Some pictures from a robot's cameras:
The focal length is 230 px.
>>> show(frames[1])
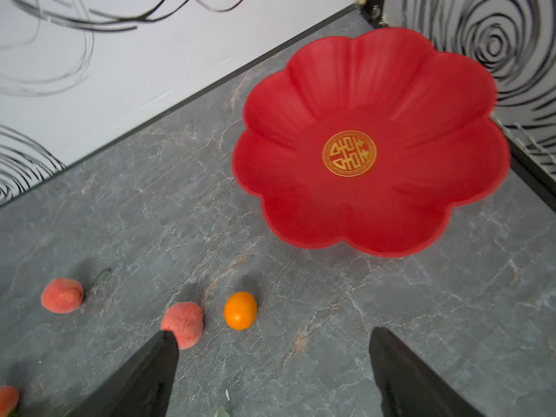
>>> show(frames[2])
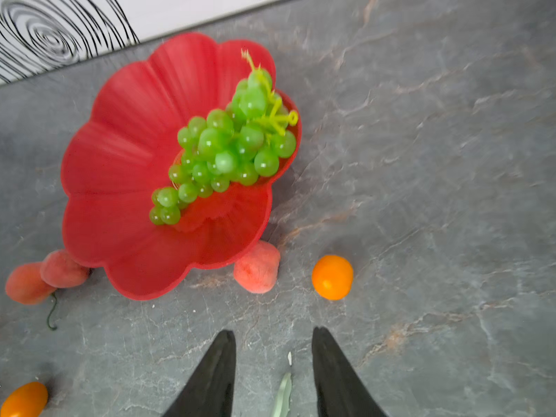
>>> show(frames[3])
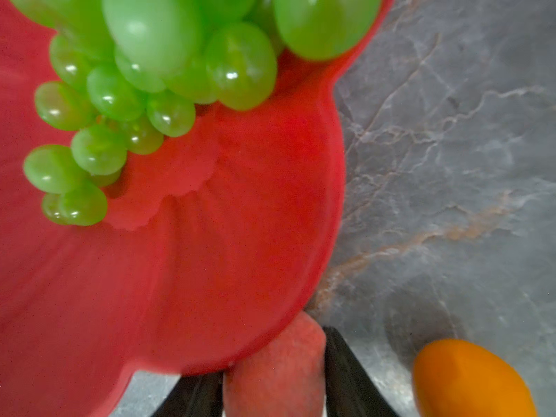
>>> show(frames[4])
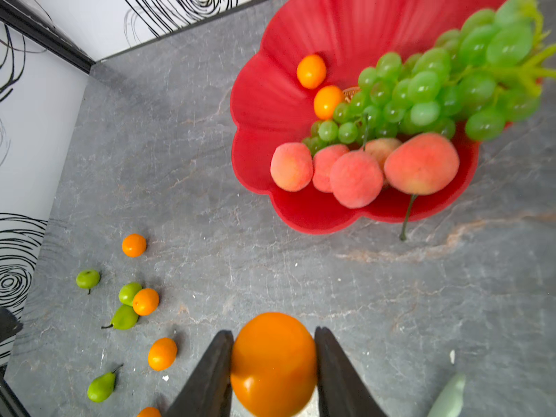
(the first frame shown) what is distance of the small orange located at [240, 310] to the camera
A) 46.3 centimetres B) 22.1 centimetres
B
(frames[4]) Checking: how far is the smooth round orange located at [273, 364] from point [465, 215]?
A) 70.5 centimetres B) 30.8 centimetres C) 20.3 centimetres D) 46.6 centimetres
C
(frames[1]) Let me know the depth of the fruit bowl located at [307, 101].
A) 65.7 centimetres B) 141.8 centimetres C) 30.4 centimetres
C
